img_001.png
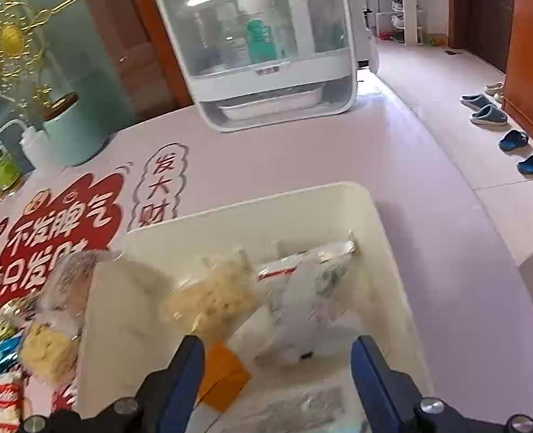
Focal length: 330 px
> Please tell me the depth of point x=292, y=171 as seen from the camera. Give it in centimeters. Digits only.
42.1
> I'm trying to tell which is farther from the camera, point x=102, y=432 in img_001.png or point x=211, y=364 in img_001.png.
point x=211, y=364 in img_001.png
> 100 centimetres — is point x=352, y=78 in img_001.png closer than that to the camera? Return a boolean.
true
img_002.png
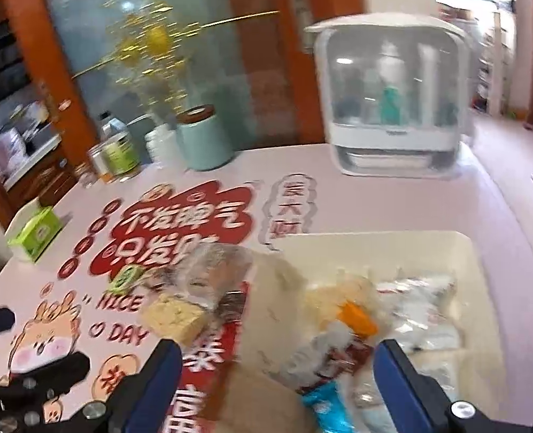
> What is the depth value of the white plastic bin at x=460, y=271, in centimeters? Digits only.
33.2
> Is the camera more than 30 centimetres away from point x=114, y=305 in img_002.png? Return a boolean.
true
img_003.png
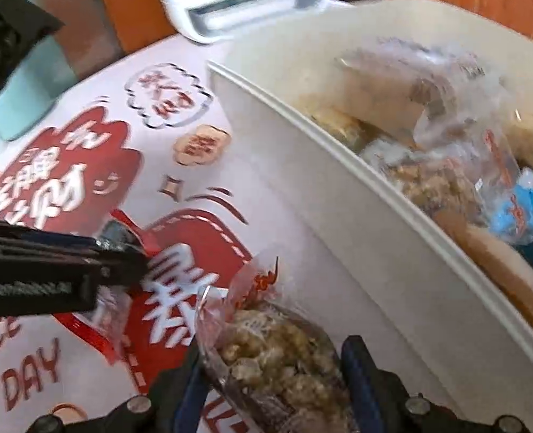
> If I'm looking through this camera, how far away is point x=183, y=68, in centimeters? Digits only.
40.4
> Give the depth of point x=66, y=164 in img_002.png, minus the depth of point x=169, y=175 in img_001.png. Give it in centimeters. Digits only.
117.9
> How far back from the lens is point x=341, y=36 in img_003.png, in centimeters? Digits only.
24.5
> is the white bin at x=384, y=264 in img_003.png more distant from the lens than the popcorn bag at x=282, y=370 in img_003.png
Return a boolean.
true
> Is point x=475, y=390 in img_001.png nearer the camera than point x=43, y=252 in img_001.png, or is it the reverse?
point x=475, y=390 in img_001.png
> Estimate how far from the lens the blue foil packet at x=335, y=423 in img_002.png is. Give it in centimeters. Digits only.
23.2
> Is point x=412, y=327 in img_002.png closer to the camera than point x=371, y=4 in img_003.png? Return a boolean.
false
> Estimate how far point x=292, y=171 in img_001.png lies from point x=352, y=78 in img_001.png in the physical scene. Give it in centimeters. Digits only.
17.3
